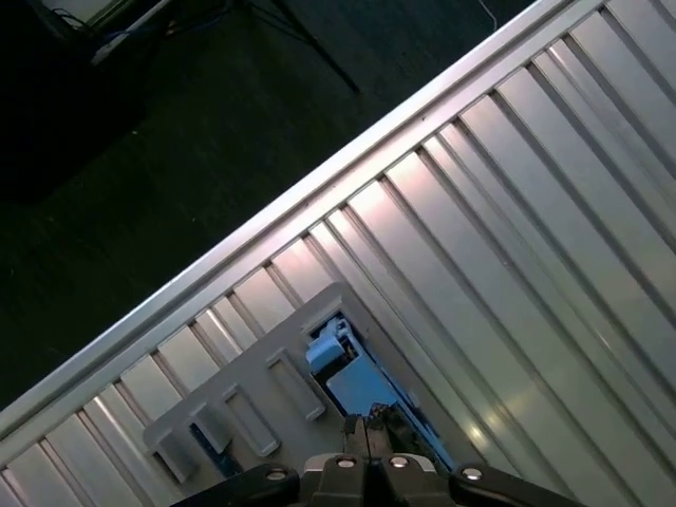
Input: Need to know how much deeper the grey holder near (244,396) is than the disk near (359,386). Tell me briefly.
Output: 14.4 cm, approximately.
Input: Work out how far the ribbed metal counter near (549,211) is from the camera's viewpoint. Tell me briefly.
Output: About 34.7 cm from the camera.
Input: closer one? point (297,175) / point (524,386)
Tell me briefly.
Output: Point (524,386) is closer to the camera.
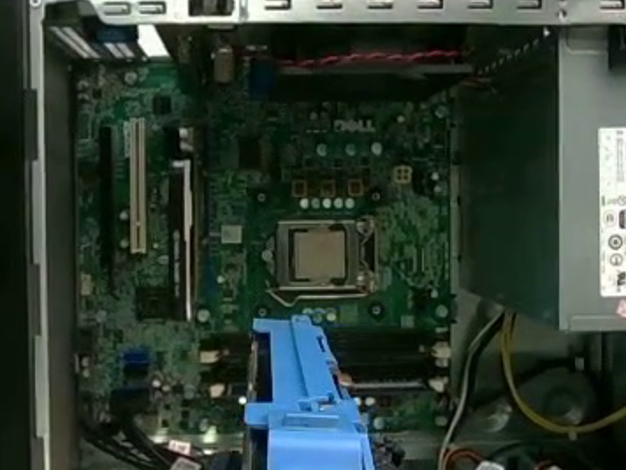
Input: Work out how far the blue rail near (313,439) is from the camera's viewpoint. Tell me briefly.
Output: About 13.8 cm from the camera.
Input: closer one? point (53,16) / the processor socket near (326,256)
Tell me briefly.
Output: Point (53,16) is closer to the camera.
